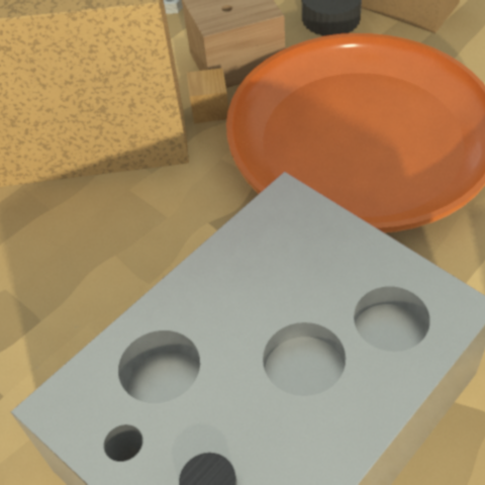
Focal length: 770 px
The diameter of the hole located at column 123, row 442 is 1.8 cm.
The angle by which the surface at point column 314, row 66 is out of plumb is 62°.
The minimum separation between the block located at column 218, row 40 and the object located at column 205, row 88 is 0.5 cm.
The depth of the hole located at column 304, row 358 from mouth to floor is 1.5 cm.
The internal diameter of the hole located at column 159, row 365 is 4.0 cm.
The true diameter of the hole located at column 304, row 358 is 4.1 cm.
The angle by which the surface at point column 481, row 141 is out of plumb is 60°.
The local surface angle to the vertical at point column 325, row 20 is 0°.
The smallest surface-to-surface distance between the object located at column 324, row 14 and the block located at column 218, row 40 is 3.7 cm.
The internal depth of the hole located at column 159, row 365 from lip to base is 2.2 cm.
